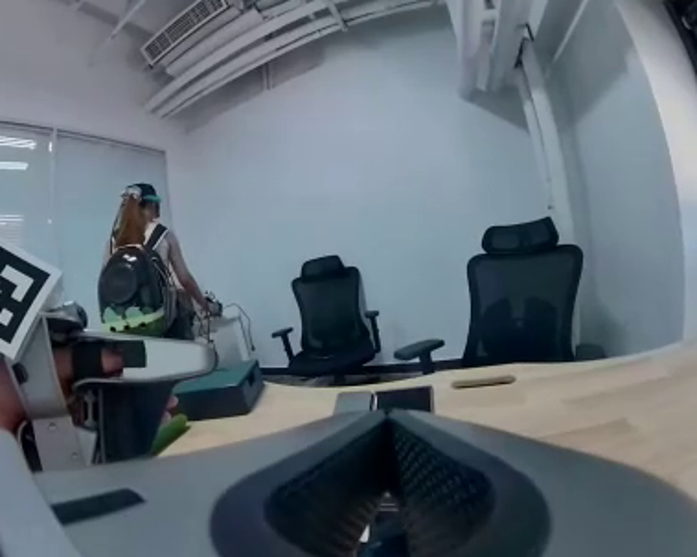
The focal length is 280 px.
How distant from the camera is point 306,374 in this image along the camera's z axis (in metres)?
1.446

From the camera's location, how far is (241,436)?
1.409 ft

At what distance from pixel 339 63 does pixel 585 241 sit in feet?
7.013

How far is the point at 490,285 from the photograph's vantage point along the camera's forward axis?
1.091 m

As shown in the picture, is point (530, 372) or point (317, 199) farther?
point (317, 199)

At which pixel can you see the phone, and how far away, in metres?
[383, 397], 0.301 metres

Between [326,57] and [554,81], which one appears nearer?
[554,81]

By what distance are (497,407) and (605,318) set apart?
52.52 inches

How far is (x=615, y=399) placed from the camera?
264 mm

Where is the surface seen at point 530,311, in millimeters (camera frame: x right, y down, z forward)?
(698, 131, 931)

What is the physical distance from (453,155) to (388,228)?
2.167 feet

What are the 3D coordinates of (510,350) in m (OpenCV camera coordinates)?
(0.624, 0.285, 0.955)

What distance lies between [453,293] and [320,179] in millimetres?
1257

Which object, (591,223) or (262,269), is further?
(262,269)

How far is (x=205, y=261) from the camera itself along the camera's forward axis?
98.26 inches

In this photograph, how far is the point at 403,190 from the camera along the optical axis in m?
1.804

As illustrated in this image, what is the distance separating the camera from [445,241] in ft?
5.726

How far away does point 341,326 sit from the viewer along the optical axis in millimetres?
1866
